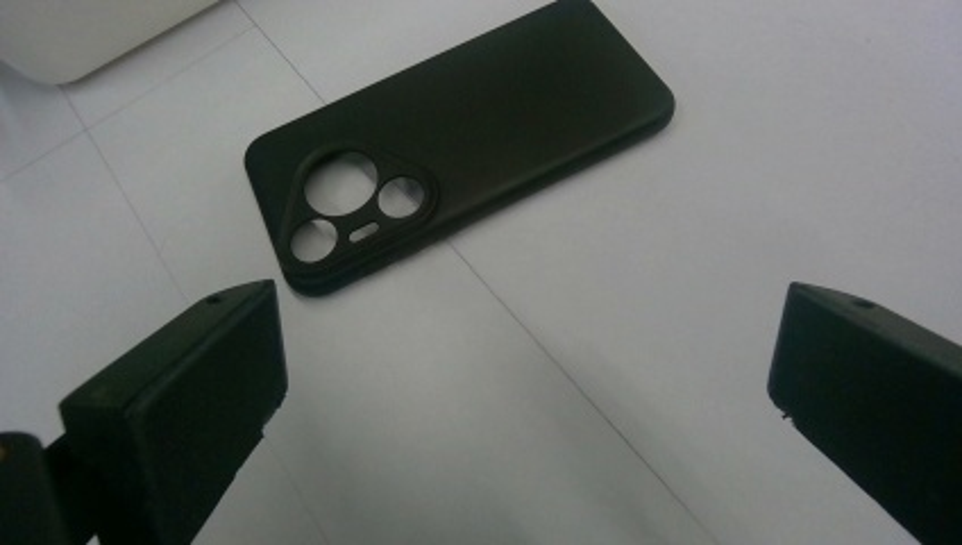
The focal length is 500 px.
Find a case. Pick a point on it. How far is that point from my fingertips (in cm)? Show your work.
Where the fingertips would meet: at (519, 300), depth ≈ 11.2 cm
Case: at (454, 137), depth ≈ 19.5 cm
Forward = object depth - fingertip depth = 19.5 - 11.2 = 8.3 cm
Right of the fingertips ≈ -1.9 cm
Down from the fingertips ≈ -6.0 cm
Total distance = √(forward² + right² + down²) = √(8.3² + (-1.9)² + (-6.0)²) = 10.4 cm
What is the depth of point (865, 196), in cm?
18.0
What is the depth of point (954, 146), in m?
0.184
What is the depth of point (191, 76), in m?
0.233
